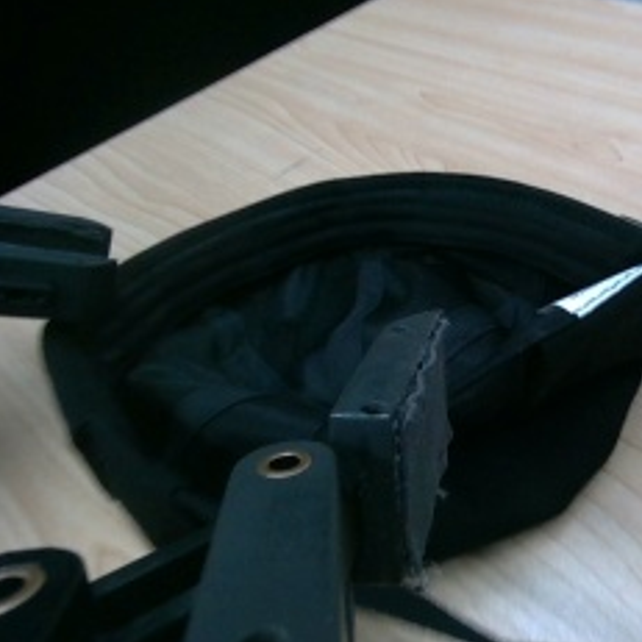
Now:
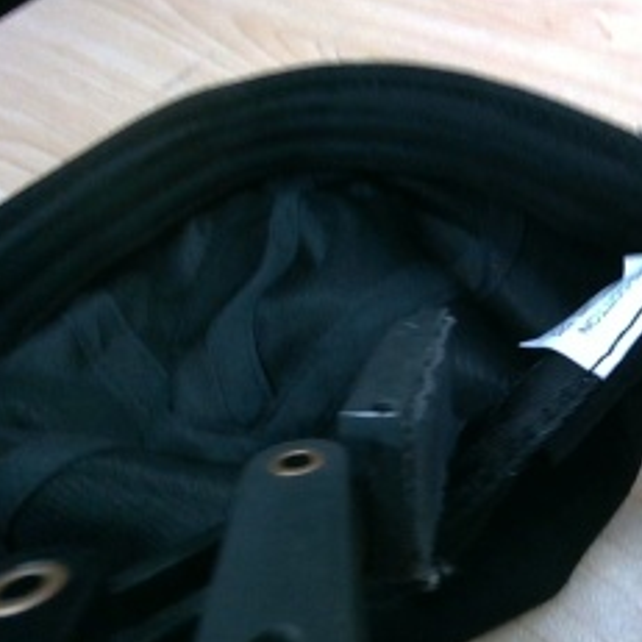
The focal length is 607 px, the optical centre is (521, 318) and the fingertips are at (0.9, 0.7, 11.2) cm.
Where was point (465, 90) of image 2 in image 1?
[513, 191]
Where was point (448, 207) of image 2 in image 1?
[492, 272]
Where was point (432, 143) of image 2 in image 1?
[488, 226]
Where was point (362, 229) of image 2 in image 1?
[431, 285]
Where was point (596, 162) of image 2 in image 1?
[593, 235]
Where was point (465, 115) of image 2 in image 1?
[513, 209]
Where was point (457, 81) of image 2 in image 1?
[509, 187]
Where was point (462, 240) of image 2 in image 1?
[501, 294]
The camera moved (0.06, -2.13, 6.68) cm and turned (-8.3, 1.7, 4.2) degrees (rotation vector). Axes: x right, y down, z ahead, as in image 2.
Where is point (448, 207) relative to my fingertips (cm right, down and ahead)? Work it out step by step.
Same point in image 1: (492, 272)
Lens distortion: small
With the camera's turn undone = (492, 272) rotated by (8.3, -1.7, -4.2) degrees = (466, 185)
Disparity in y = 185 − 207 = -22 px
Pixels from centre = 185 − 318 = -133 px
Depth = (focal length × move down − pixels from centre × move ahead) / disparity = (607 × (-2.13) − (-133) × 6.68) / (-22) = (-1292.91 − (-888.44)) / (-22) = -404.47 / (-22) = 18.4 cm
Right of the camera = (x − centre x) × depth / focal length = (448 − 521) × 18.4 / 607 = -2.2 cm
Down from the camera = (y − centre y) × depth / focal length = (207 − 318) × 18.4 / 607 = -3.4 cm
From the fingertips = (right, down, depth) − fingertips = (-2.2, -3.4, 18.4) − (0.9, 0.7, 11.2) = (-3.1, -4.1, 7.2) cm
Between the fingers? no
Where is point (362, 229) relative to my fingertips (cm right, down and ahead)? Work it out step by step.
Same point in image 1: (431, 285)
Lens distortion: small
With the camera's turn undone = (431, 285) rotated by (8.3, -1.7, -4.2) degrees = (405, 203)
Disparity in x = 405 − 362 = 43 px
Pixels from centre = 405 − 521 = -116 px
Depth = (focal length × move right − pixels from centre × move ahead) / disparity = (607 × 0.06 − (-116) × 6.68) / 43 = (36.42 − (-774.88)) / 43 = 811.3 / 43 = 18.9 cm
Right of the camera = (x − centre x) × depth / focal length = (362 − 521) × 18.9 / 607 = -5.0 cm
Down from the camera = (y − centre y) × depth / focal length = (229 − 318) × 18.9 / 607 = -2.8 cm
From the fingertips = (right, down, depth) − fingertips = (-5.0, -2.8, 18.9) − (0.9, 0.7, 11.2) = (-5.9, -3.5, 7.7) cm
Between the fingers? no
